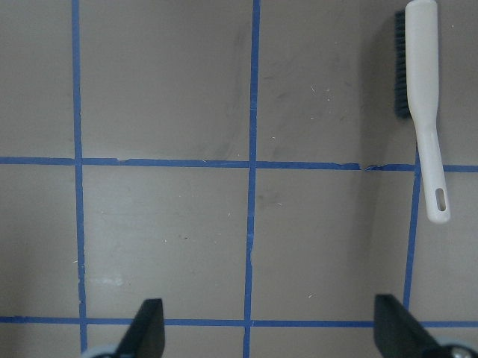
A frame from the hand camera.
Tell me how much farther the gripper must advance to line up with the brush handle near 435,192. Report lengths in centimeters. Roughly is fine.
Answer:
About 26 centimeters.
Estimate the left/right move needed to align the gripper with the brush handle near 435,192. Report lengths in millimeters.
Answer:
222 millimeters to the right or so.
